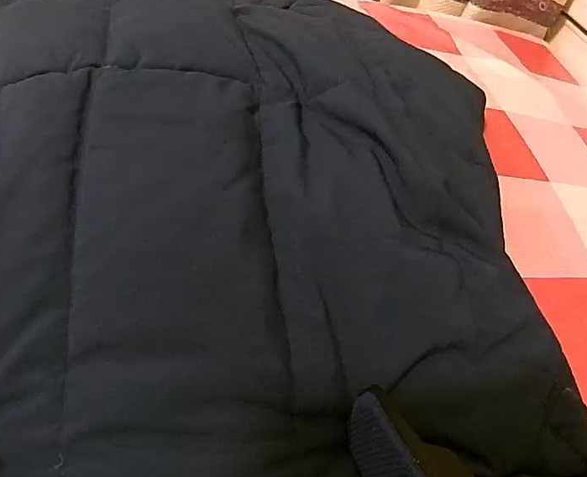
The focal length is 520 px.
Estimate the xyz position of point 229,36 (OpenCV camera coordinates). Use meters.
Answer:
(-0.022, -0.078, 0.190)

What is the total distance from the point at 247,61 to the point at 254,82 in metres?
0.014

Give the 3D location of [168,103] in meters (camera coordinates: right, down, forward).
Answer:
(-0.038, -0.043, 0.158)

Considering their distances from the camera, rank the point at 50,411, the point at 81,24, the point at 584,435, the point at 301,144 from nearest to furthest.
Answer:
the point at 50,411 → the point at 584,435 → the point at 301,144 → the point at 81,24

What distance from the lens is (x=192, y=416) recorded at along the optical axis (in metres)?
0.099

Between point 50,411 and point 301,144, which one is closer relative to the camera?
point 50,411

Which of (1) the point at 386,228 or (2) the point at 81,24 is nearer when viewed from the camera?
(1) the point at 386,228

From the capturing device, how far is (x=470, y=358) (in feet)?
0.395

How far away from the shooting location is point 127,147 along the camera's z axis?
0.143m

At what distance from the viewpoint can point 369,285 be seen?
0.422 ft

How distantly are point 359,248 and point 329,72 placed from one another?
0.260ft

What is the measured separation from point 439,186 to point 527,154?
0.121 m

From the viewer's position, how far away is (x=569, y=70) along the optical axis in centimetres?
34.5

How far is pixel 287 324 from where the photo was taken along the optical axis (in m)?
0.118

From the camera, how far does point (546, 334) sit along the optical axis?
13.0 centimetres

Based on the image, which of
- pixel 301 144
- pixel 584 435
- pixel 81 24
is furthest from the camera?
pixel 81 24

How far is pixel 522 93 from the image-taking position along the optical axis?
0.291 meters

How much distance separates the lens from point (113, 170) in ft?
0.447

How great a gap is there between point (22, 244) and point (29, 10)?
0.434ft

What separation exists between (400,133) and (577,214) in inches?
4.63

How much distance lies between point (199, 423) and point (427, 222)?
8.5 cm

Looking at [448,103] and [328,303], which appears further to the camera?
[448,103]

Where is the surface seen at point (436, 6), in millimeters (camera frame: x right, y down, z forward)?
(123, -181, 374)
